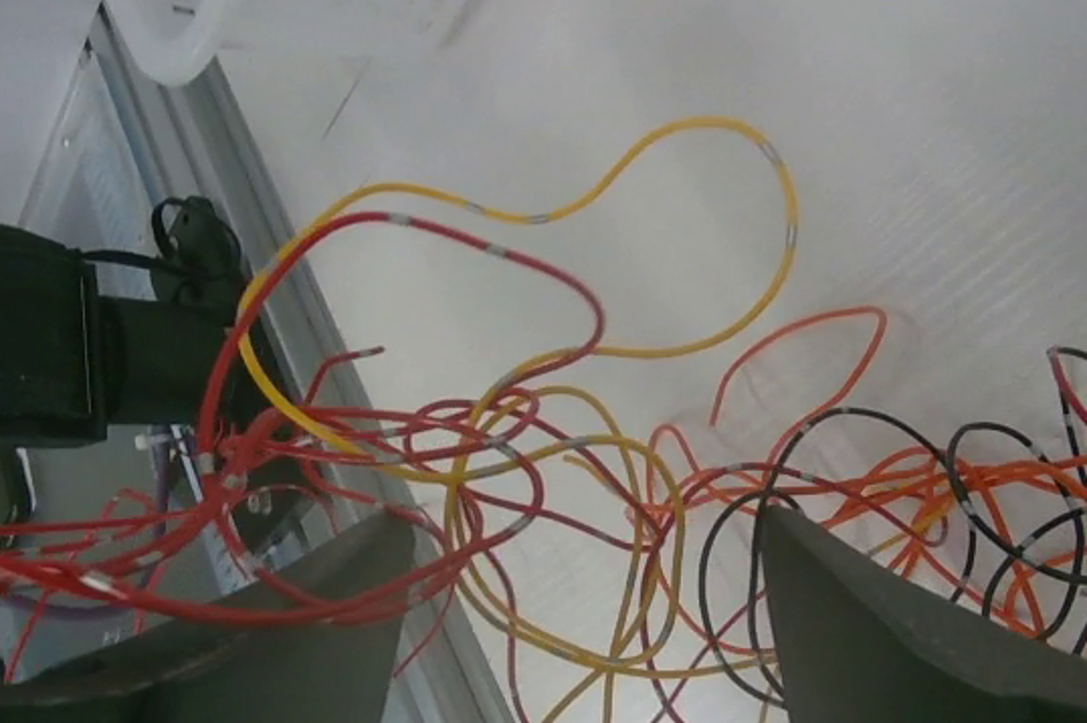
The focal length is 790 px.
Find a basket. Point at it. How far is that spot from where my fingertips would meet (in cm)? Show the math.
Where the fingertips would meet: at (584, 533), depth ≈ 14.9 cm
Basket: at (178, 5), depth ≈ 26.1 cm
Ahead = object depth - fingertip depth = 26.1 - 14.9 = 11.2 cm
Right of the fingertips ≈ -13.8 cm
Down from the fingertips ≈ -16.4 cm
Total distance = √(ahead² + right² + down²) = √(11.2² + (-13.8)² + (-16.4)²) = 24.2 cm
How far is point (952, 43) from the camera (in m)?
0.206
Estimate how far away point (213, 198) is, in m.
0.437
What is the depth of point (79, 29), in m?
0.541
